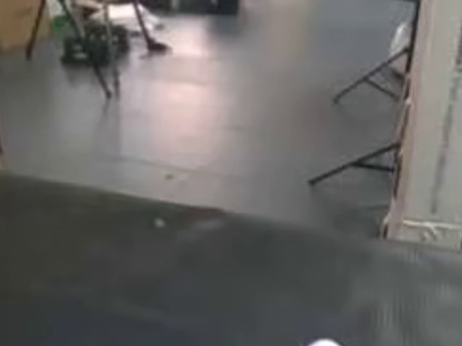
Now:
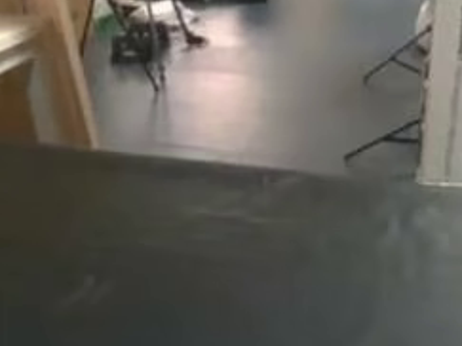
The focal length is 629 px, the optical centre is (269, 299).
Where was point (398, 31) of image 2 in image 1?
[371, 53]
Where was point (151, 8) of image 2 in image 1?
[109, 11]
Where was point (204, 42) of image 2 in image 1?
[166, 50]
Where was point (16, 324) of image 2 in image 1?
out of view
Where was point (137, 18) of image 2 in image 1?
[96, 20]
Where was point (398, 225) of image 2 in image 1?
[395, 329]
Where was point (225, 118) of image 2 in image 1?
[182, 132]
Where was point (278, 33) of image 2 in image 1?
[247, 46]
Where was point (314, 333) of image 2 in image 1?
out of view
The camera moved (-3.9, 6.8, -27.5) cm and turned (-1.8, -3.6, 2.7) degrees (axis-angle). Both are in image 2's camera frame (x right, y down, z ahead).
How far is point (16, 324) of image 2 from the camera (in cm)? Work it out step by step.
Same point in image 1: out of view, so can't triangulate
Estimated depth: about 46.3 cm
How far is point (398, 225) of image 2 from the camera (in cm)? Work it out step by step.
Same point in image 1: (395, 329)
Lens distortion: small
Without the rotation = (395, 329) rotated by (1.8, 3.6, -2.7) degrees = (437, 303)
Parallax in y = 303 - 225 = 78 px
Pixels from centre = 303 - 299 = 4 px
Depth = (focal length * move down - pixels from centre * move ahead) / parallax = (629 * 6.8 - 4 * (-27.5)) / 78 = (4277.2 - (-110)) / 78 = 4387.2 / 78 = 56.2 cm
